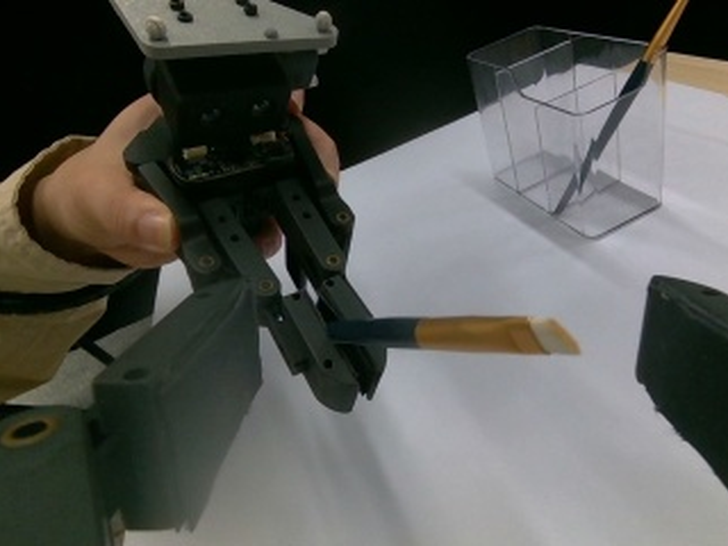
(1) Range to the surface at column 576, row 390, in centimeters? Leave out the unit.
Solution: 22.5
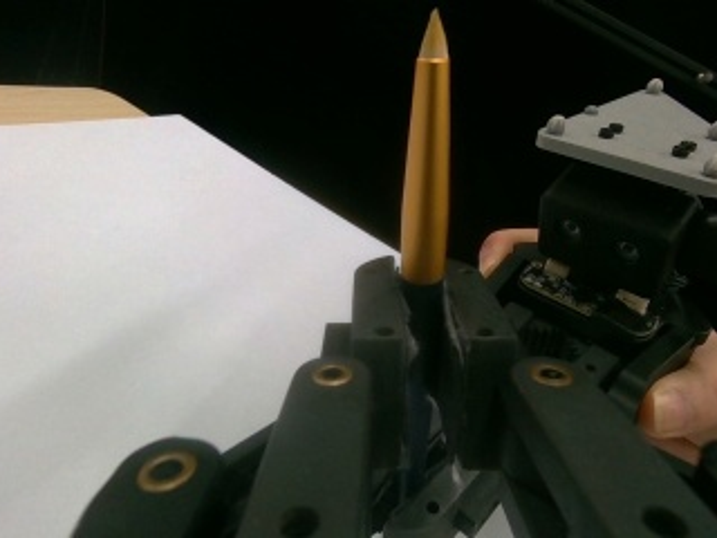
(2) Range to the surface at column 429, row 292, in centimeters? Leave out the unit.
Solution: 9.3
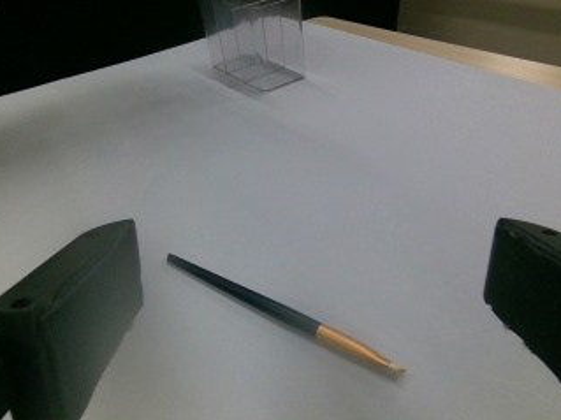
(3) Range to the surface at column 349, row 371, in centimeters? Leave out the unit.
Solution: 17.2
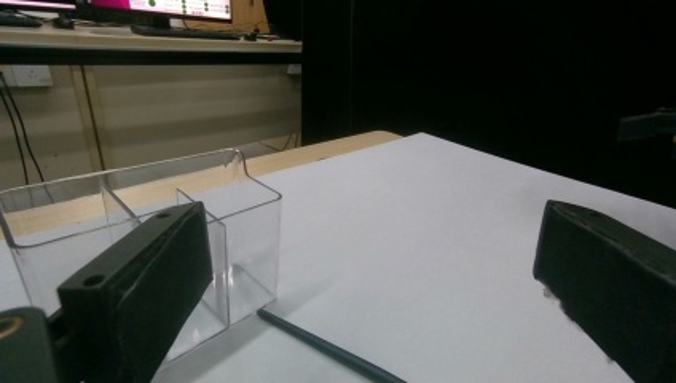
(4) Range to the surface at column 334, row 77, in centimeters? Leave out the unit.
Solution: 148.7
